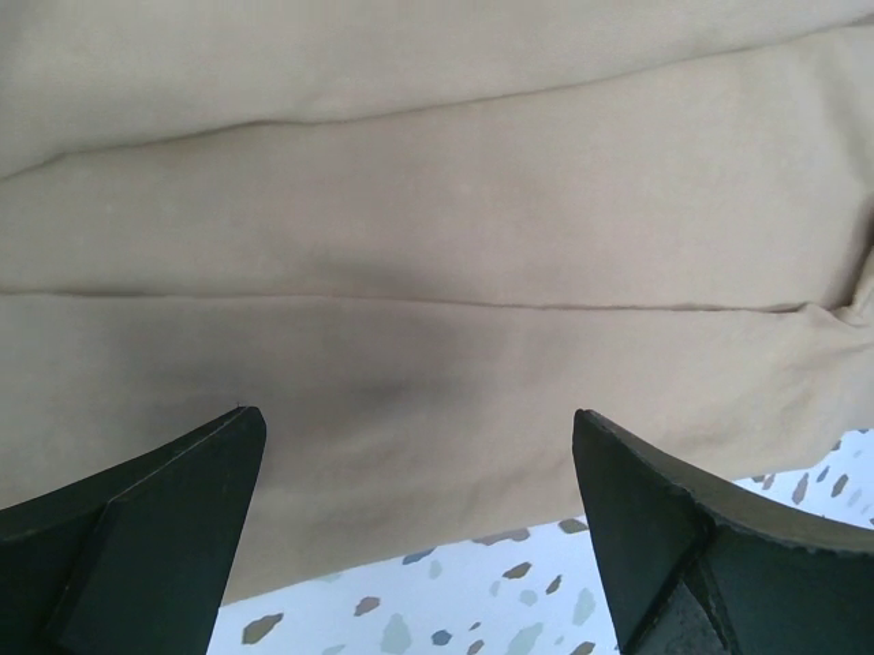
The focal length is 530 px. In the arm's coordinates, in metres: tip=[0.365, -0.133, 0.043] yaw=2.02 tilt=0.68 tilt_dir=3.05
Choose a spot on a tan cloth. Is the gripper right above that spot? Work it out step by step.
Tan cloth: pixel (426, 283)
Going straight down, the gripper lands at: (384, 383)
Offset right in the image ≈ 0.015 m
Offset up in the image ≈ 0.033 m
Image right, in the arm's axes = (cos(yaw), sin(yaw)) = (cos(2.02), sin(2.02)) = (-0.434, 0.901)
Image up, in the arm's axes = (-sin(yaw), cos(yaw)) = (-0.901, -0.434)
Move = offset right × image right + offset up × image up = 0.015 × (-0.434, 0.901) + 0.033 × (-0.901, -0.434) = (-0.036, -0.001) m
Goal = tip + move = (0.365, -0.133) + (-0.036, -0.001) = (0.329, -0.134) m
Distance to move = √((-0.036)² + (-0.001)²) = 0.036 m
Lined up (within 0.02 m)? 0.036 ≥ 0.02, so no
